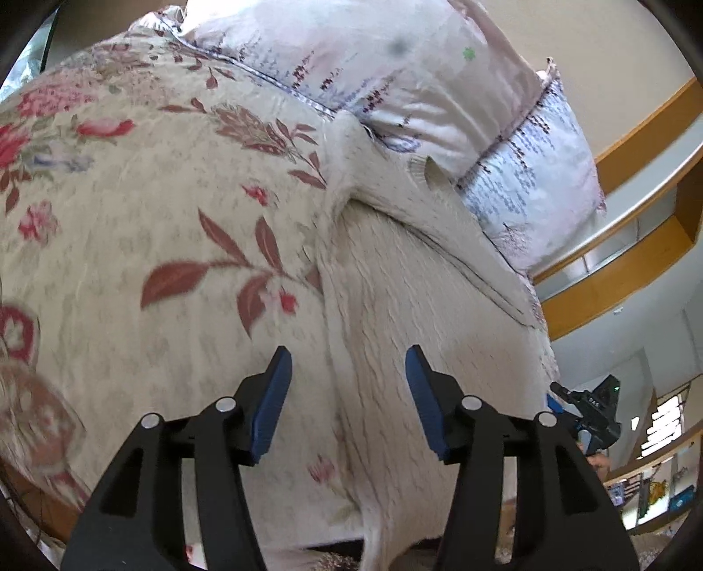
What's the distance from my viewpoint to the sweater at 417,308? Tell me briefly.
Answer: Along the camera's viewing axis, the sweater at 417,308 is 0.210m out.
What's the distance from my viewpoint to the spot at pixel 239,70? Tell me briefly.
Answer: The distance between the lens and the spot at pixel 239,70 is 0.235m.
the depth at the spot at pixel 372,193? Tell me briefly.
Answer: The depth of the spot at pixel 372,193 is 0.251m.
